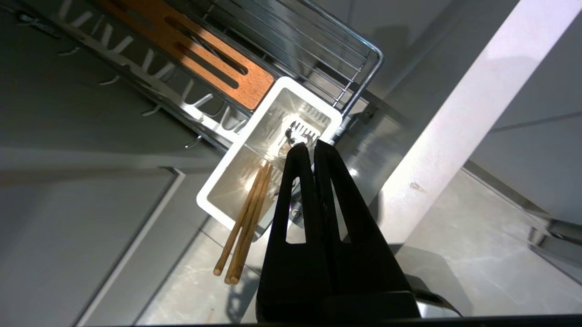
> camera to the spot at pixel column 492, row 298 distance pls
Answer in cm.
I'd estimate 82.8 centimeters.
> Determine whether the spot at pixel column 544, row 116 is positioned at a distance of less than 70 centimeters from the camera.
yes
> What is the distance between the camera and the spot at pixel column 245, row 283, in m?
It's roughly 0.938 meters from the lens.
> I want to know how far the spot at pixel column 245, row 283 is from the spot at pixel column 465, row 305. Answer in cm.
roughly 65.2 centimeters
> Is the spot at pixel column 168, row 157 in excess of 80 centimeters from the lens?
no
